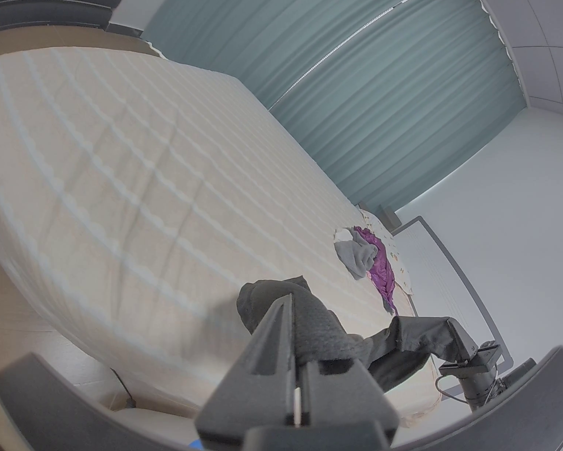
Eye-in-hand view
The point at [424, 98] sits 119.4 cm from the camera.
In this image, the depth of the point at [182, 349] is roughly 20.0 cm.
From where the picture was taken, the point at [186, 268] is about 26.3 cm away.
The vector from the point at [156, 207] to the point at [186, 268] has a length of 10.6 cm.
The camera is separated from the point at [298, 190] by 77.1 cm.
